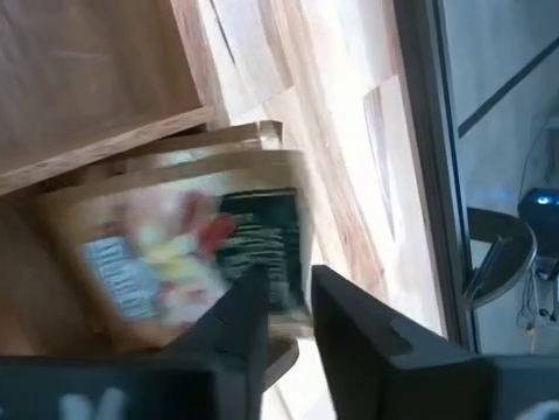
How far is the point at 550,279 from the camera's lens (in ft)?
11.596

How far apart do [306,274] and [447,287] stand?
27.5 centimetres

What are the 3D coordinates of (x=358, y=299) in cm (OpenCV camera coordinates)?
(1.7, 1.9, 8.3)

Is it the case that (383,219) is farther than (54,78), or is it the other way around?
(383,219)

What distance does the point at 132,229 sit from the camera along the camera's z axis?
0.333 feet

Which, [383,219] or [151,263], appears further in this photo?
[383,219]

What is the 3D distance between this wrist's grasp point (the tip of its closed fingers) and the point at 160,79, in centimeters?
6.9

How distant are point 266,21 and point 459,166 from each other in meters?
0.194

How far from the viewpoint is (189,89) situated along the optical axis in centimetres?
10.3

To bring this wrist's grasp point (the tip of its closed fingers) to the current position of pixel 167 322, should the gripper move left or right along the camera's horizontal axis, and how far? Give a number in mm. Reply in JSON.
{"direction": "left", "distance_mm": 38}

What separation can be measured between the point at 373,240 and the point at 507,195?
2949 millimetres

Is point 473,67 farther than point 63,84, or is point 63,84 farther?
point 473,67

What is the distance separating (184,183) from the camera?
9.7 cm

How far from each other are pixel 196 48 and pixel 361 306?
7.8 cm

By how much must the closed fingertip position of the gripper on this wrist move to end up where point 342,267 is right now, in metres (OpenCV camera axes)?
(0.037, 0.017, 0.133)

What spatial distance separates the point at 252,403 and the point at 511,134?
3.064 metres

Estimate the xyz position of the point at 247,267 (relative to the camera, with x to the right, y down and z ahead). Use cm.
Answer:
(-0.9, 1.6, 10.4)

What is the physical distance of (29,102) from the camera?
11.0 centimetres

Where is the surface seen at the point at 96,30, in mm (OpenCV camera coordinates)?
(-59, -58, 118)

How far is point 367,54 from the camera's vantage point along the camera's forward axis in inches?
8.92

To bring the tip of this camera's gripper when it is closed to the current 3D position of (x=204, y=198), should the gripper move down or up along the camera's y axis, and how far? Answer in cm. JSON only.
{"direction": "up", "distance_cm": 2.2}

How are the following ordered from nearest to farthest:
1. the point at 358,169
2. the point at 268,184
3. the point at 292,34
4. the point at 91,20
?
the point at 268,184
the point at 91,20
the point at 292,34
the point at 358,169

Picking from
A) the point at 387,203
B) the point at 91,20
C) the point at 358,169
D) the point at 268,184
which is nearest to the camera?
the point at 268,184

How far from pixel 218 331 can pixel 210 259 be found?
0.040 meters

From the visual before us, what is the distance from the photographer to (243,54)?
16.9cm

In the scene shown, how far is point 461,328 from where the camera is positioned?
36.0 centimetres

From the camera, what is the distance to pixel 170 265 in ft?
0.346
